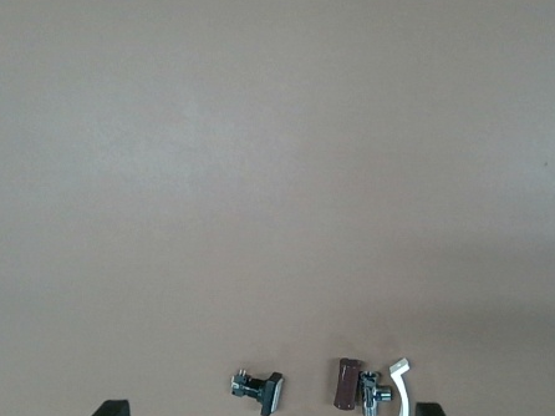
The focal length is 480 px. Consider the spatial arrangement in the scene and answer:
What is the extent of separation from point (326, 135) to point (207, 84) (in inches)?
6.48

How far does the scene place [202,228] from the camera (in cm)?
63.7

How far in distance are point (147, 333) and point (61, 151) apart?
0.869 feet

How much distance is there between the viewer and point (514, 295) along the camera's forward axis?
59.9cm

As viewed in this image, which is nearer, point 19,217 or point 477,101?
point 477,101

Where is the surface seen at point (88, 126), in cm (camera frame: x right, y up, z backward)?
(-24.4, 10.5, -64.7)

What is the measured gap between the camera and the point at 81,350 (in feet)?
2.169

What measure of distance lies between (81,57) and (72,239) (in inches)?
9.26

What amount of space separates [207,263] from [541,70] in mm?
485

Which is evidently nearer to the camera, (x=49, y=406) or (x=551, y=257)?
(x=551, y=257)

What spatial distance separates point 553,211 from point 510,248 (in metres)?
0.070

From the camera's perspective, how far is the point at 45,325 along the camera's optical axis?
665 mm

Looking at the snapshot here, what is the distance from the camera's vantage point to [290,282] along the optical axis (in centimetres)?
62.8

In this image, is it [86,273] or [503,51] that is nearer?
[503,51]

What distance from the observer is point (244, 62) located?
2.046 ft

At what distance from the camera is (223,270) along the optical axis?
63.6 cm

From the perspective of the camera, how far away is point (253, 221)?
0.630 meters

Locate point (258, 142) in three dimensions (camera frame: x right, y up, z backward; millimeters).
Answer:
(-24, 82, -625)

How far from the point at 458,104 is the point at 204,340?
1.470ft

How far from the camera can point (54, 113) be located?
651 mm

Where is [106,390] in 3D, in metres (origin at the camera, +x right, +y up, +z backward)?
(-0.237, -0.253, -0.660)
